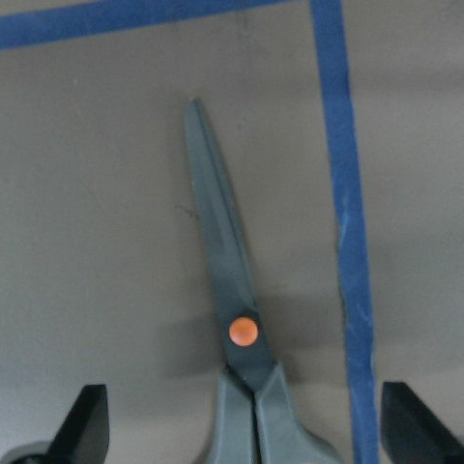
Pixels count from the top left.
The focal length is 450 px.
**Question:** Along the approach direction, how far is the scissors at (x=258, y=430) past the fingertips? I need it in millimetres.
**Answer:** 6 millimetres

